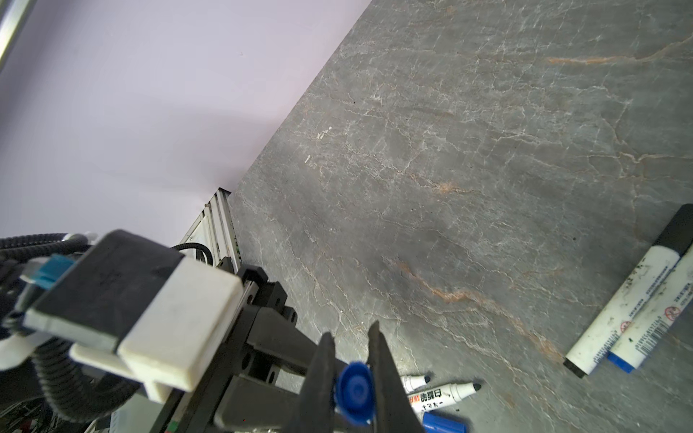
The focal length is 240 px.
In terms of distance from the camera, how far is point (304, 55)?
1.797 ft

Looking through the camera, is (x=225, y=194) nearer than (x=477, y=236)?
No

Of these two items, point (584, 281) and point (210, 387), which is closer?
point (210, 387)

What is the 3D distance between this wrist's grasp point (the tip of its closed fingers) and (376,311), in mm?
203

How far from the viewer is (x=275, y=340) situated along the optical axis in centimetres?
13.7

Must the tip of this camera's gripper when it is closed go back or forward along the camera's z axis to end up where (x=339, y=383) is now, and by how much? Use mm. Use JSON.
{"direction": "back", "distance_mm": 18}

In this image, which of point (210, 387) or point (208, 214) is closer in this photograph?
point (210, 387)

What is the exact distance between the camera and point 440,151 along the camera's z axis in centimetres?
30.5

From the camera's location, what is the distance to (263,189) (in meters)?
0.521

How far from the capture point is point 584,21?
25.7cm

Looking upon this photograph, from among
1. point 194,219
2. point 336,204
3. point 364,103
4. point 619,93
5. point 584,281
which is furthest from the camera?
point 194,219

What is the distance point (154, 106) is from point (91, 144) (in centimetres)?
13.6

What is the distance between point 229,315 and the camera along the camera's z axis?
8.4cm

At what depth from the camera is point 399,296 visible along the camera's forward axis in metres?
0.275

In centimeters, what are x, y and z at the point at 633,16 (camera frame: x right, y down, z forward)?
(27.2, -17.3, 23.2)

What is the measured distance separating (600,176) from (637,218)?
1.59 inches

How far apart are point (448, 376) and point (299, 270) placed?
0.237 meters

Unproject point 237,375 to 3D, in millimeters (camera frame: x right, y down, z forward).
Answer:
(-58, 81, 125)

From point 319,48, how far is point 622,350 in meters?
0.635

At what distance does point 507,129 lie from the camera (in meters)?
0.267

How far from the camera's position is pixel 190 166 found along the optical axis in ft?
1.893

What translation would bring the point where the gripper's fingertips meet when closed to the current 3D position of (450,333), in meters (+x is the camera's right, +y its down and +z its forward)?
(0.097, 0.063, 0.140)

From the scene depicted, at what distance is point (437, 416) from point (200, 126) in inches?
24.58

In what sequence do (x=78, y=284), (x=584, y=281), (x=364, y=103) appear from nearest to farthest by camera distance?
(x=78, y=284) → (x=584, y=281) → (x=364, y=103)

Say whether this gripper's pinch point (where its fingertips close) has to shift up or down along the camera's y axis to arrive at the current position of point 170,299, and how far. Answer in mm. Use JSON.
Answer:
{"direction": "up", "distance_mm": 24}

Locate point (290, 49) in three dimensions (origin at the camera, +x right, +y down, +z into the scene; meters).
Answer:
(-0.132, -0.325, 0.531)

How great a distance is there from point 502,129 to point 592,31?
0.121m
